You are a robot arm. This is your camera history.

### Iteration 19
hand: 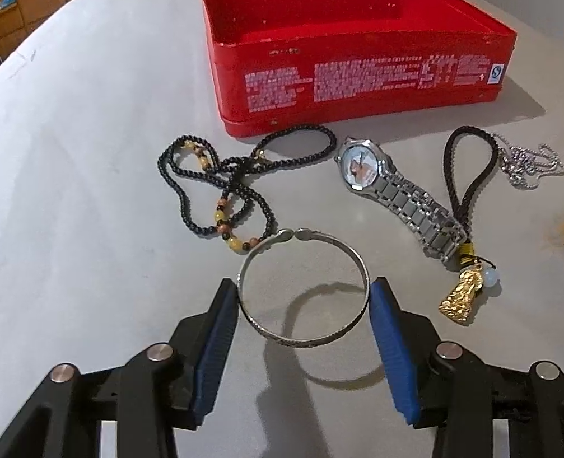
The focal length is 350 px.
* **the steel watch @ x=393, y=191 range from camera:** 18 centimetres

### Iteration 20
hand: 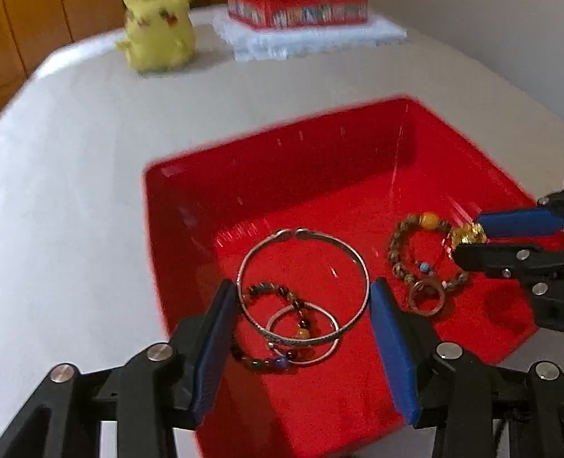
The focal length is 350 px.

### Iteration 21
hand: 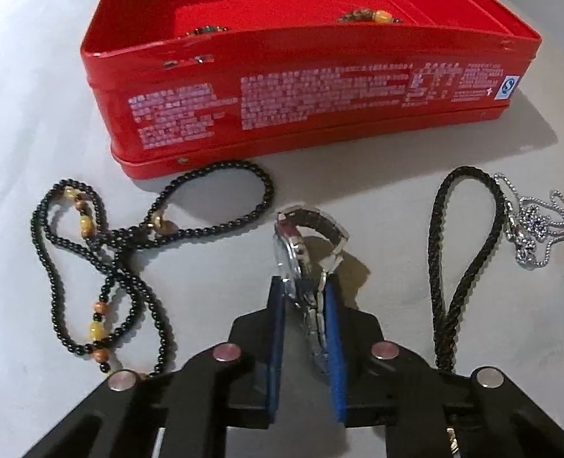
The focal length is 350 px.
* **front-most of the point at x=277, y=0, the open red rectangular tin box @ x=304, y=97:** The open red rectangular tin box @ x=304, y=97
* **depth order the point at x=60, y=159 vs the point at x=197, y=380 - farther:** The point at x=60, y=159
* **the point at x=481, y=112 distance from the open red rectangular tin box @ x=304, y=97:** 13 centimetres
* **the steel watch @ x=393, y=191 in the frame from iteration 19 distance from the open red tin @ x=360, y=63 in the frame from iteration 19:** 9 centimetres
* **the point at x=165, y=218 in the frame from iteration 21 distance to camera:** 14 centimetres
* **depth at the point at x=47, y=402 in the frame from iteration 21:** 10 centimetres
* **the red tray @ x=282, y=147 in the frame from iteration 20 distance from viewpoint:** 29 centimetres
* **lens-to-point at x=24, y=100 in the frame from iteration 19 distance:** 29 centimetres
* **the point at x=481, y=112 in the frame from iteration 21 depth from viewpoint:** 18 centimetres
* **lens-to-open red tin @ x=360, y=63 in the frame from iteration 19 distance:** 20 centimetres
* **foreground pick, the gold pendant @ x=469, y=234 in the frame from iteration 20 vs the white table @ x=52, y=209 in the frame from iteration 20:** The gold pendant
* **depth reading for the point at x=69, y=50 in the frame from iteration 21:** 21 centimetres
